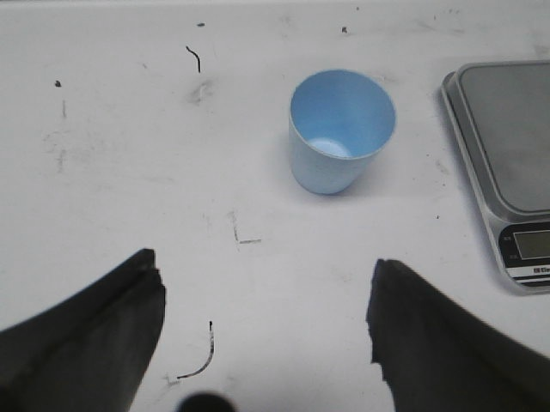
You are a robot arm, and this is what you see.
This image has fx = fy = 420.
**Would you say pixel (320,304) or pixel (124,90) is farther from the camera? Tell me briefly.**
Pixel (124,90).

**Identify the one closer to the camera: pixel (443,362) or pixel (371,302). Answer in a sentence.**
Pixel (443,362) is nearer.

**Pixel (326,142) or pixel (315,300): which one is nearer the camera? Answer in a sentence.**
It's pixel (315,300).

**Range to pixel (489,381)? Answer in a sentence.**
It's 2.7 inches away.

**Please estimate how far pixel (443,362) lies from pixel (124,90). Tell me briefly.**
Roughly 14.5 inches in a straight line.

